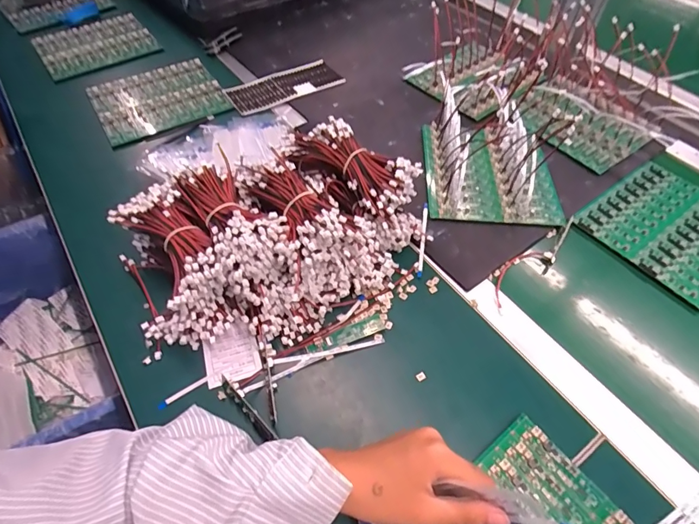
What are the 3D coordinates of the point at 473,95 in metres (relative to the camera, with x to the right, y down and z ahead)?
(0.197, -0.264, 0.655)

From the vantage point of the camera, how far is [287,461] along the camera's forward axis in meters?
0.304

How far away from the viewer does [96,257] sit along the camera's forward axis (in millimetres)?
485

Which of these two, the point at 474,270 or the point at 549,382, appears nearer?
the point at 549,382

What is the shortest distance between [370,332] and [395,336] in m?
0.026

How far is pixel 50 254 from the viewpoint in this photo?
74.3 cm

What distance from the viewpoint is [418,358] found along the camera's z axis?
425mm

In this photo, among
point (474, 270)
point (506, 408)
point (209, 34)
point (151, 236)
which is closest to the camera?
point (506, 408)

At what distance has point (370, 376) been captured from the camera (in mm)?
418

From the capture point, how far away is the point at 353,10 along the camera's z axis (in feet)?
2.914

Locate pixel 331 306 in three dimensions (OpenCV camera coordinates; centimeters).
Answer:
(-1.9, 4.9, 45.4)

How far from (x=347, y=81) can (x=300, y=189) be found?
0.352 m

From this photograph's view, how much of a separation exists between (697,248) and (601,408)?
26.1 centimetres

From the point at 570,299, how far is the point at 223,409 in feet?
1.281

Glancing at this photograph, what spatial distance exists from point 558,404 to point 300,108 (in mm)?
545

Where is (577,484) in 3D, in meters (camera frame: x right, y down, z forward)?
(0.195, 0.190, 0.353)

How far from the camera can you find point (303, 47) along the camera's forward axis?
0.768 meters

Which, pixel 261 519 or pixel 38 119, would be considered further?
pixel 38 119

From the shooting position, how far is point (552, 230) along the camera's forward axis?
524 millimetres

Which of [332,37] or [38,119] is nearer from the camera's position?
[38,119]

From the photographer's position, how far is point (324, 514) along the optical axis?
0.288 metres

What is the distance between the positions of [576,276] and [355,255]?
1018 millimetres

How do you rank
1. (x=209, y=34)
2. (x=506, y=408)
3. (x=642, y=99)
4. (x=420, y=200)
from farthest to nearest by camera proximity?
(x=209, y=34) > (x=642, y=99) > (x=420, y=200) > (x=506, y=408)
